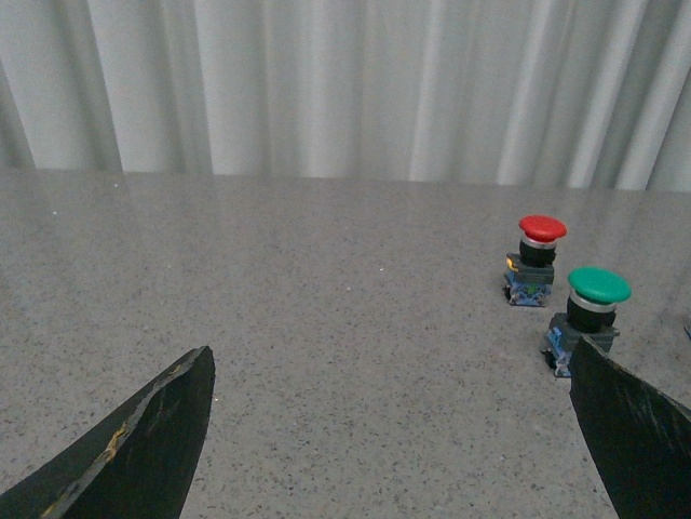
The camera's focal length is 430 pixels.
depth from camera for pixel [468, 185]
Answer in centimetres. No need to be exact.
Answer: 69
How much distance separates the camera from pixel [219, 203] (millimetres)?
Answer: 598
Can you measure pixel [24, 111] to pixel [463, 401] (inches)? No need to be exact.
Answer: 30
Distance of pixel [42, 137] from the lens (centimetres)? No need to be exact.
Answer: 68
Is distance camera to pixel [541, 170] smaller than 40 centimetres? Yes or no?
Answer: No.
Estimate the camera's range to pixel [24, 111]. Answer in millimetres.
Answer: 658
